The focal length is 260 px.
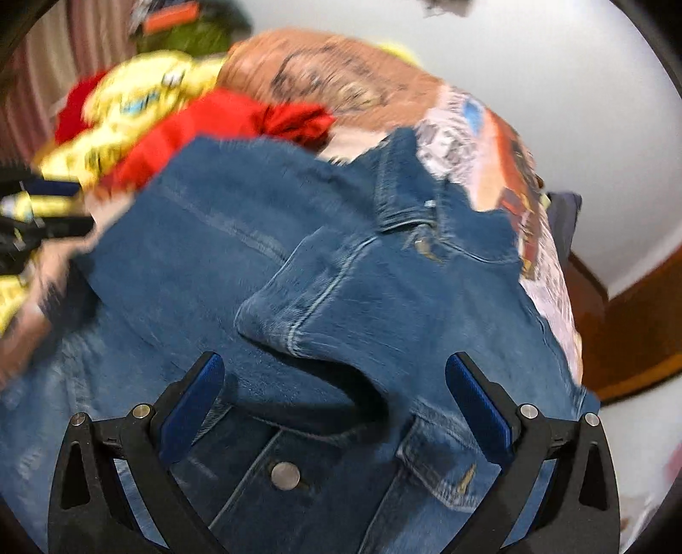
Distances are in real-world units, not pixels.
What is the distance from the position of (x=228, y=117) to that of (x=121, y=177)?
168 mm

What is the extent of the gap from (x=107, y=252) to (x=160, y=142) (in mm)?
177

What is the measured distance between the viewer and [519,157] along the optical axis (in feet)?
1.39

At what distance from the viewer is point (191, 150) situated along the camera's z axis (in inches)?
7.84

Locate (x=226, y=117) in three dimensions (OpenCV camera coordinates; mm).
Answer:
(-144, -227, 286)

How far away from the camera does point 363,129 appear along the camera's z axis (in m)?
0.34

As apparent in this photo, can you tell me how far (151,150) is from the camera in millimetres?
234

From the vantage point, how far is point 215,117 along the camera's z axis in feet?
0.91

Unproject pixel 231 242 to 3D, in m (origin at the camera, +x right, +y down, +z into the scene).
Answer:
(-0.067, -0.028, 0.166)

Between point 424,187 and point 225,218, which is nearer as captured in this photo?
point 225,218

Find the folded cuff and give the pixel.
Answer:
[299, 315]

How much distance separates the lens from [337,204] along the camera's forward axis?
203 mm

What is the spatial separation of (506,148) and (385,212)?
432 mm

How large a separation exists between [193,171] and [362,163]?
151 millimetres

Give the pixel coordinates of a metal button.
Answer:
(286, 475)

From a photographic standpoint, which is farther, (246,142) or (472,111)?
(472,111)

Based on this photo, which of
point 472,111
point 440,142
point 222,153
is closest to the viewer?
point 222,153

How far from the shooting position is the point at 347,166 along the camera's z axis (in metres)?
0.22

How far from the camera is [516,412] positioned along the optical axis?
63 mm
